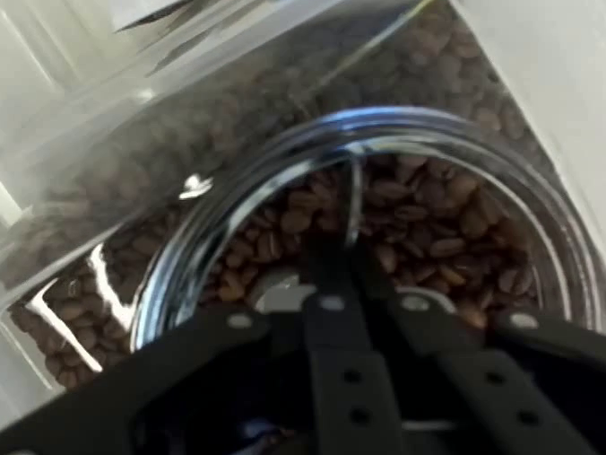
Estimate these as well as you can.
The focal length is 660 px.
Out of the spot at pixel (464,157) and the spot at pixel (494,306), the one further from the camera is the spot at pixel (494,306).
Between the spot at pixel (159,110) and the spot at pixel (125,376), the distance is 5.1 inches.
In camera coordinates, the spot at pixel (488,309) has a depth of 8.1 inches.
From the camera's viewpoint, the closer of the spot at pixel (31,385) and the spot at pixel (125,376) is the spot at pixel (125,376).
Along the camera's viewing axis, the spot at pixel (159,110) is 8.4 inches out.
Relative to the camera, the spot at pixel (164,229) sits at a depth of 6.4 inches.
